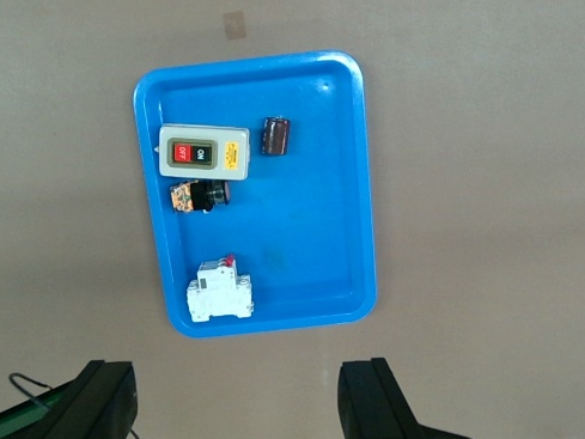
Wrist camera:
Prompt: Estimate the camera's range to pixel (x=454, y=427). Answer in mm. A rough figure will do.
Response: about 677 mm

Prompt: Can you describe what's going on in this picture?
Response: A shallow tray sits on a plain brownish surface, holding a few electrical-looking parts, including a switch box and a white plastic module. The parts are mostly on the left side, leaving the right side empty. Two dark gripper fingers poke in from the bottom edge of the view.

Prompt: Give me the depth of pixel (x=132, y=231). Answer in mm. A rough figure will do.
Response: about 578 mm

Prompt: Does pixel (x=573, y=375) fall at a range of less than 400 mm from the camera? Write 1 for yes and 0 for no.
Response: 0

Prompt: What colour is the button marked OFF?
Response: Red

Prompt: Estimate the camera's range to the blue tray at (x=353, y=217). Answer in mm. A rough figure will do.
Response: about 580 mm

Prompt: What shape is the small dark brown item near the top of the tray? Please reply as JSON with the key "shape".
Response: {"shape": "cylinder"}

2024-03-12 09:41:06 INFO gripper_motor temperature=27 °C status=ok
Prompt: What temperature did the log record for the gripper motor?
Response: The log recorded a gripper motor temperature of 27 °C.

